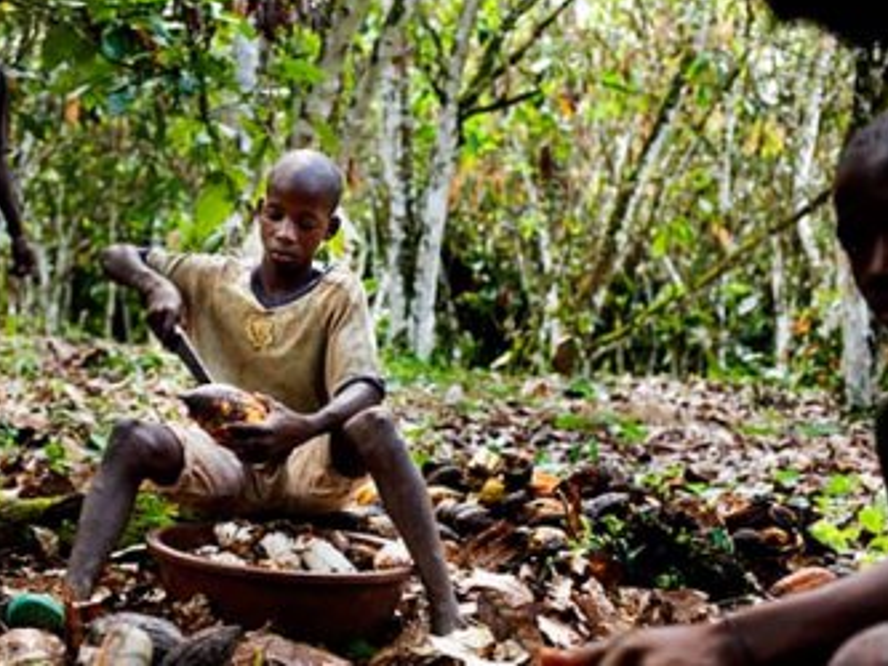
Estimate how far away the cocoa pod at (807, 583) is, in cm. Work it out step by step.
Edges: (769, 592), (835, 573)
Actual size ≈ 10.7 cm
Apparent size = √((835 − 769)² + (592 − 573)²) = 69 px
Focal length ≈ 1440 px
Depth = focal length × actual size ÷ apparent size = 1440 × 10.7 ÷ 69 = 223.3 cm
